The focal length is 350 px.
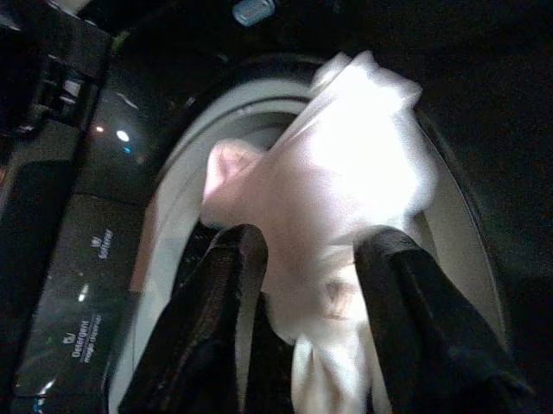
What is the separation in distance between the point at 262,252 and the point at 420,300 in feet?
0.147

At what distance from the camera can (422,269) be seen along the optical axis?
0.072 m

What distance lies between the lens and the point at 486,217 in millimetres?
164

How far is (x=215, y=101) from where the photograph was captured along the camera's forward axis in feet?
1.197

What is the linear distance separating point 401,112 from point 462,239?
0.235ft

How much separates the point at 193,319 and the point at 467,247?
0.152m

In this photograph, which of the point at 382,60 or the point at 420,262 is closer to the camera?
the point at 420,262

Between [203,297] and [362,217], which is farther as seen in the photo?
[362,217]

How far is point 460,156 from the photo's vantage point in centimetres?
16.9

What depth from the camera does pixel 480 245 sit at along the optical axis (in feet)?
0.548

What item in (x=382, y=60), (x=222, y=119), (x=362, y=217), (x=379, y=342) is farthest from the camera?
(x=222, y=119)

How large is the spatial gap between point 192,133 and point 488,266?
32.1cm

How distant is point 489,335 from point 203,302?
0.168ft

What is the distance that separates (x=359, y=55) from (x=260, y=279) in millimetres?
171

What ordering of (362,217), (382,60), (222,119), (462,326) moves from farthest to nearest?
(222,119) > (382,60) > (362,217) > (462,326)

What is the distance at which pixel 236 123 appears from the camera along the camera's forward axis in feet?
1.211

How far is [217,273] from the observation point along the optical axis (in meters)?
0.072

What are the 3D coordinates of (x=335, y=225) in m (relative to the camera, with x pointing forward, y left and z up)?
(0.122, -0.020, -0.006)

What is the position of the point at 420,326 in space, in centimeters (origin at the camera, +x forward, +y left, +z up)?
(6.4, -2.6, -2.2)

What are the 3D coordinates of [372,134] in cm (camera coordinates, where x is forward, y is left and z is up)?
(17.0, -4.5, 3.5)

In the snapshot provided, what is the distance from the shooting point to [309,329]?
0.131 meters

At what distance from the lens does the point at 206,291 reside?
6.8cm

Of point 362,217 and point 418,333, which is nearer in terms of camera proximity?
point 418,333
